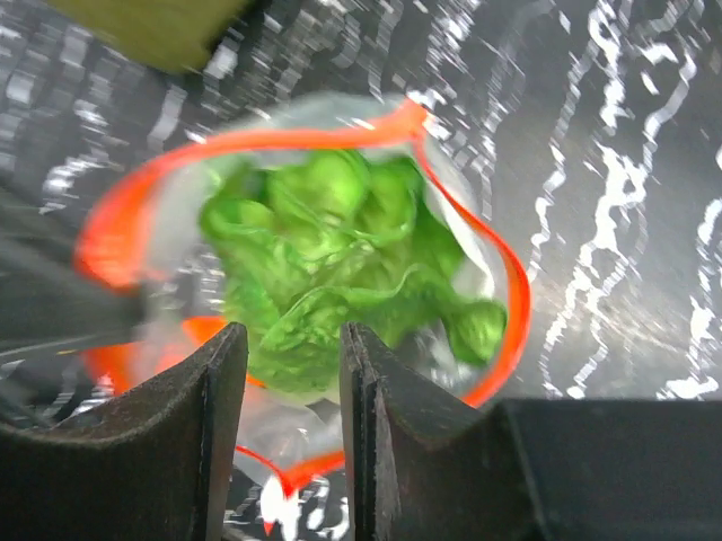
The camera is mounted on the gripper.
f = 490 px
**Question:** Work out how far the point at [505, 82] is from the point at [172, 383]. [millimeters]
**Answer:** about 328 mm

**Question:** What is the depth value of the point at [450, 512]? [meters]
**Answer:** about 0.054 m

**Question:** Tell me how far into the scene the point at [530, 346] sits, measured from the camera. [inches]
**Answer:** about 12.5 in

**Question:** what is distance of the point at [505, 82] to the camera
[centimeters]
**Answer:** about 34.8 cm

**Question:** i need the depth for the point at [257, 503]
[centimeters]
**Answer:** about 34.5 cm

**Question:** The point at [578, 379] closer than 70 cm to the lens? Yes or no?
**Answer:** yes

